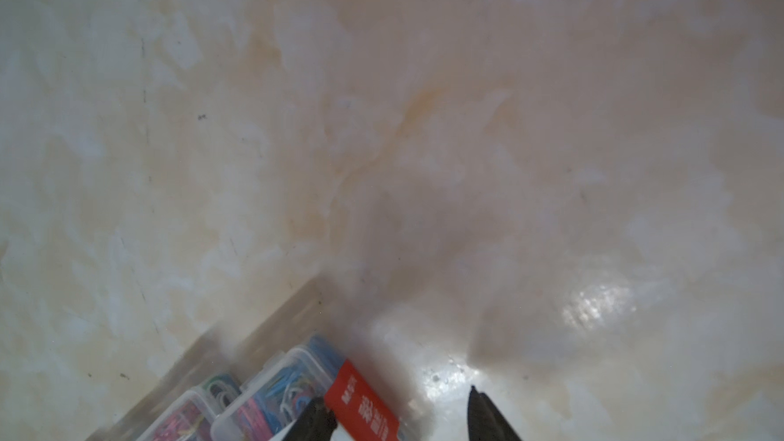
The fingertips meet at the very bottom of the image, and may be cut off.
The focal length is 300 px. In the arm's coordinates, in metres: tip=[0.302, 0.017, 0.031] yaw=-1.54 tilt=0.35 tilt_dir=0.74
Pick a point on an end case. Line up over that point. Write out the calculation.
End case: at (278, 386)
Where the gripper would land: (415, 372)
Offset right in the picture ≈ -0.047 m
Offset up in the picture ≈ 0.000 m
Picture right, in the arm's axes = (cos(yaw), sin(yaw)) = (cos(-1.54), sin(-1.54)) = (0.031, -1.000)
Picture up, in the arm's axes = (-sin(yaw), cos(yaw)) = (1.000, 0.031)
Move = offset right × picture right + offset up × picture up = -0.047 × (0.031, -1.000) + 0.000 × (1.000, 0.031) = (-0.001, 0.047) m
Target = tip + move = (0.302, 0.017) + (-0.001, 0.047) = (0.301, 0.064) m
Distance to move = √((-0.001)² + 0.047²) = 0.047 m
Already lined up (within 0.02 m)? 0.047 ≥ 0.02, so no
